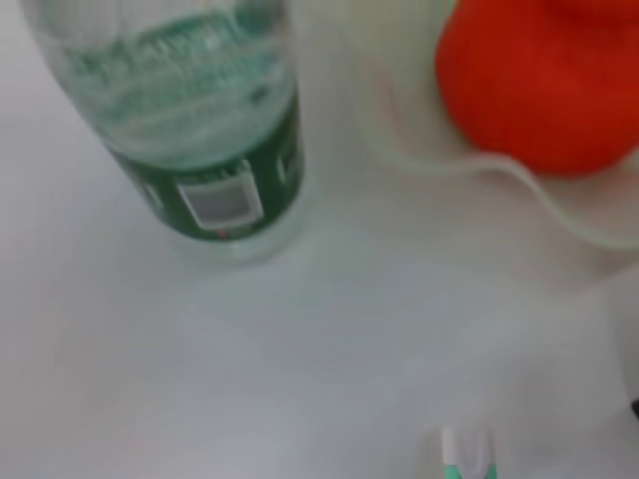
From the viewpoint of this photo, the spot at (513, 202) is 241 millimeters away.
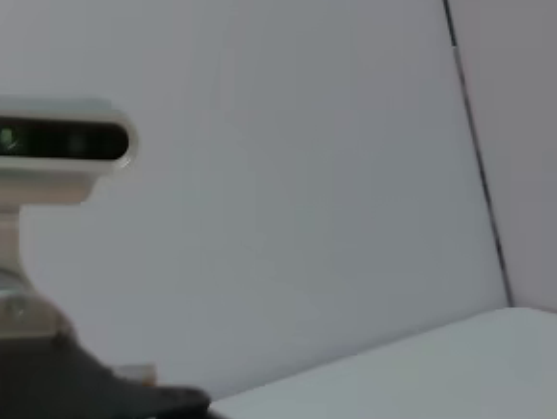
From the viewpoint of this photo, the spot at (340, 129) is 964 millimeters away.
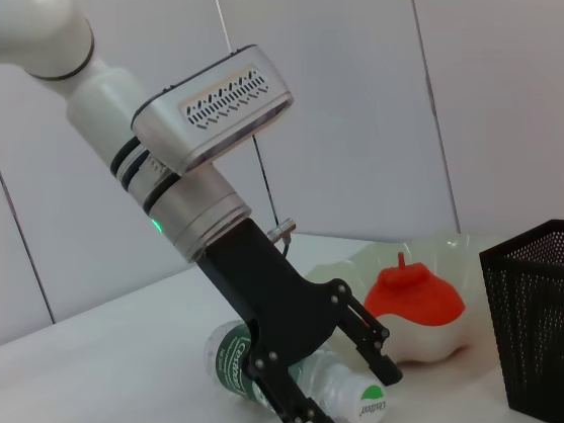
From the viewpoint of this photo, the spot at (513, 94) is 628 millimeters away.
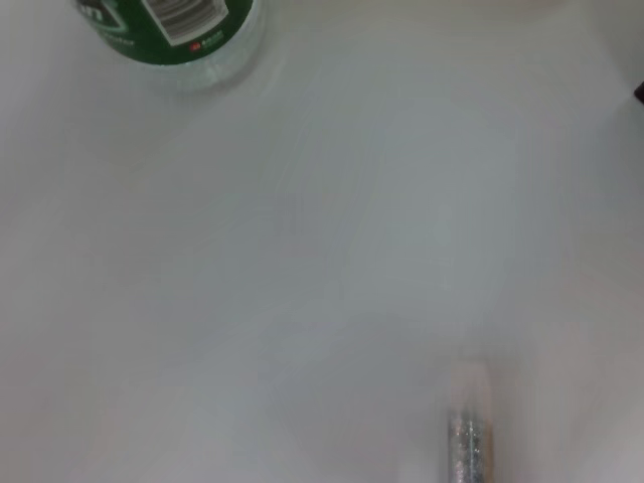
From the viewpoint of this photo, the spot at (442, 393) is 204 millimeters away.
